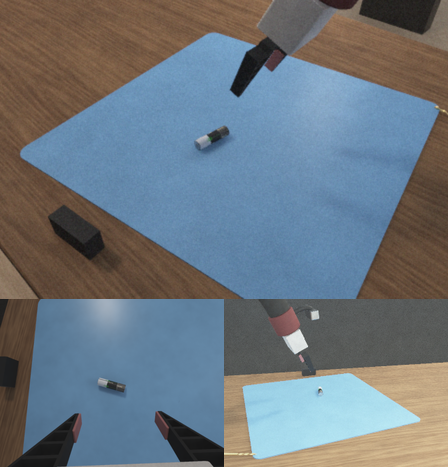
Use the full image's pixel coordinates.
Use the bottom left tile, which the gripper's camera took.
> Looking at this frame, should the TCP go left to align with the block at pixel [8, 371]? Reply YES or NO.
YES
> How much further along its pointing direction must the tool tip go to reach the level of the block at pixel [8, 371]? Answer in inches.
5in
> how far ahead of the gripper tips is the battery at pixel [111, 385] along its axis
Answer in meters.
0.10m
